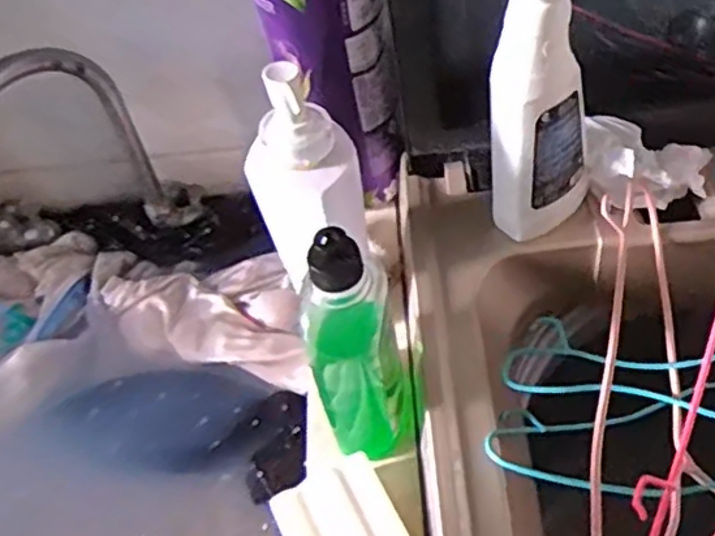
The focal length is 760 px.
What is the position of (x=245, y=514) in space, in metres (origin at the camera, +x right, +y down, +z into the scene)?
(-0.078, 0.190, 0.639)

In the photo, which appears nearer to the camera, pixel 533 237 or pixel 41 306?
pixel 533 237

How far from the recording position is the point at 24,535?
2.183 ft

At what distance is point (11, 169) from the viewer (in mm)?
774

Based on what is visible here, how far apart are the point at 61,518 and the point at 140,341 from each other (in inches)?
6.26

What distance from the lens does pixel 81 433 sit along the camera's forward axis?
716 millimetres

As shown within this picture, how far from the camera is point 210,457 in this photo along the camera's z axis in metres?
0.680

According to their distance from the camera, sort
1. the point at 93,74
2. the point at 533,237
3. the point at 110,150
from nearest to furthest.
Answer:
1. the point at 533,237
2. the point at 93,74
3. the point at 110,150

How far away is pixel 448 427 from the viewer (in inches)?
20.63

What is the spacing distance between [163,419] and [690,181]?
49.6 cm

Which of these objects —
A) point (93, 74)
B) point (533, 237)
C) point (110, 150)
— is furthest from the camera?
point (110, 150)

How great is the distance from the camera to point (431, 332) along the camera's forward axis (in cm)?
56.8

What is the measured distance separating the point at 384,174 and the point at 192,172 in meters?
0.243

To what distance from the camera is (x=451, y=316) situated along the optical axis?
56.8 cm

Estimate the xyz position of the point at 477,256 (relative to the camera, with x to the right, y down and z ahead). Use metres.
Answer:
(0.098, -0.009, 0.595)

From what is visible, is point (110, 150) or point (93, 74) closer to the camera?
point (93, 74)

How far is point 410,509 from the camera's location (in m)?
0.542

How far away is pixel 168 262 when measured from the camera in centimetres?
80.8

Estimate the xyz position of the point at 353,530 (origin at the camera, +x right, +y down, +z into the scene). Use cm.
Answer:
(0.3, 17.2, 52.6)

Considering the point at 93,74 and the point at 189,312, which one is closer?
the point at 93,74

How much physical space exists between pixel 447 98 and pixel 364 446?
289 millimetres

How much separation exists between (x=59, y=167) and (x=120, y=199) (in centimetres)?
7.0

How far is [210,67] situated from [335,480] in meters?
0.683
